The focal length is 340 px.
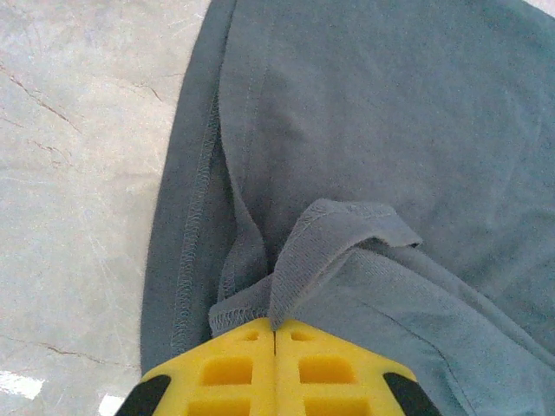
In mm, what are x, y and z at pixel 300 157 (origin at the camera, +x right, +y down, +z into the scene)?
(15, -27, 177)

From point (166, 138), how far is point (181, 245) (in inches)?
2.03

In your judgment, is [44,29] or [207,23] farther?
[207,23]

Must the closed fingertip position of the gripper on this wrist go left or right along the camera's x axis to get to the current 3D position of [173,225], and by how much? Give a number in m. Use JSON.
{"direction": "left", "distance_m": 0.048}

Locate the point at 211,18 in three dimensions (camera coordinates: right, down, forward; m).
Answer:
(-0.030, -0.095, 0.168)

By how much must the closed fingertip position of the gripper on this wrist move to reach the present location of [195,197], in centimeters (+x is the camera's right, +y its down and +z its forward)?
(-3.7, -4.1, 7.0)

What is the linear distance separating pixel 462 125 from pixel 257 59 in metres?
0.137

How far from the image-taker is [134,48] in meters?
0.157

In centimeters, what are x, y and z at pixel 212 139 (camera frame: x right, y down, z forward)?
(-2.9, -3.4, 16.6)

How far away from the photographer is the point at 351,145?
0.620 ft

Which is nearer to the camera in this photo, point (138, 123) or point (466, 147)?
point (138, 123)

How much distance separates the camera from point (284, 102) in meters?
0.175

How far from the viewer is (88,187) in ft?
0.494

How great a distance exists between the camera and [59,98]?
147 mm

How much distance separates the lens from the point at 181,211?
16.1cm

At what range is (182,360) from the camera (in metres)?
0.068

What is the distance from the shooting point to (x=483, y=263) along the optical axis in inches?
8.41

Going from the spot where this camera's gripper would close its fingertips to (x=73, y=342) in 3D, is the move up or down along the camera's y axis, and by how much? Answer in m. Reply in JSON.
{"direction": "down", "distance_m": 0.024}

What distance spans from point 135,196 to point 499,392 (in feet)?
0.729

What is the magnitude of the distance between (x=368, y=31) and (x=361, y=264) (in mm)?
135

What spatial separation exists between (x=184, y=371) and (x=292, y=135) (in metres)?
0.134

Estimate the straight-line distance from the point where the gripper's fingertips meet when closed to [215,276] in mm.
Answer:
76

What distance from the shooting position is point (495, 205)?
217mm

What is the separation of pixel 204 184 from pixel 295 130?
0.054 meters

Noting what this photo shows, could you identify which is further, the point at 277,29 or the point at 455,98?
the point at 455,98

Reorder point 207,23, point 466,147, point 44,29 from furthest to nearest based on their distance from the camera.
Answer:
1. point 466,147
2. point 207,23
3. point 44,29

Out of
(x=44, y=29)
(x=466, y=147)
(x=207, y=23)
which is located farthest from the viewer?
(x=466, y=147)
